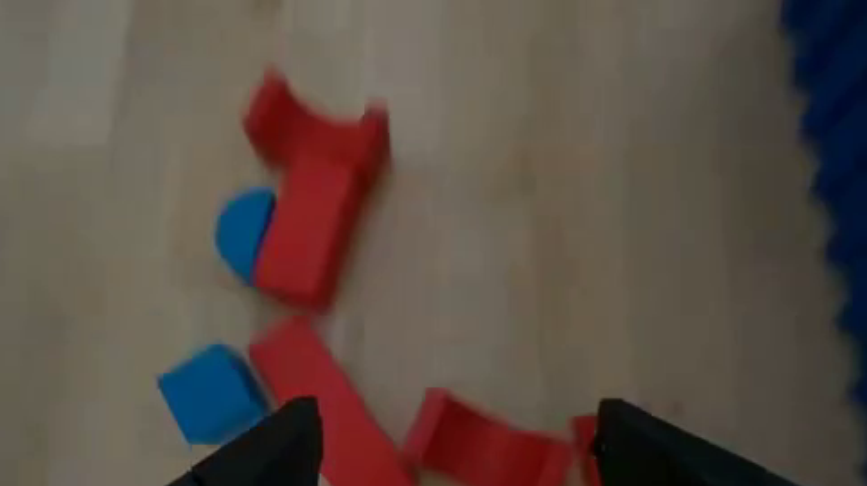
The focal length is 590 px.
Where, left or right, would the blue block @ (210, 391) be in a left-right mirrored copy of the picture?
Answer:
right
Shifting the blue block @ (210, 391) which way, left or right in the camera view, would widen the horizontal gap between it and the red block @ (363, 467)?
Answer:
left
